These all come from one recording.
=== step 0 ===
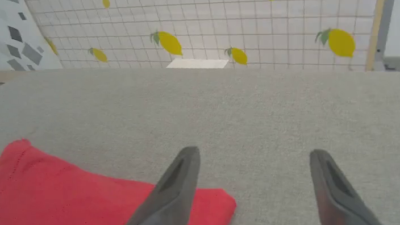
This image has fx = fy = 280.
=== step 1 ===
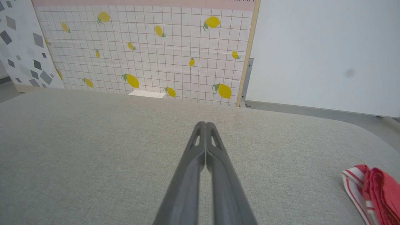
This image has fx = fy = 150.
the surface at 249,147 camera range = 289 millimeters
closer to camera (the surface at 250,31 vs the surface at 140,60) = the surface at 250,31
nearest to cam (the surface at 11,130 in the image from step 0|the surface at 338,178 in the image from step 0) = the surface at 338,178 in the image from step 0
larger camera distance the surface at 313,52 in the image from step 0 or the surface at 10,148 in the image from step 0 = the surface at 313,52 in the image from step 0
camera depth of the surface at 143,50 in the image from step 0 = 1138 millimeters
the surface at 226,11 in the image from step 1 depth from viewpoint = 734 millimeters
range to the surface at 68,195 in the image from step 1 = 197 millimeters
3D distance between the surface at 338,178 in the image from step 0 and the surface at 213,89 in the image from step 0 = 325 millimeters
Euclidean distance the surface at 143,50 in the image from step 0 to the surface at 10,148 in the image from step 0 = 894 millimeters
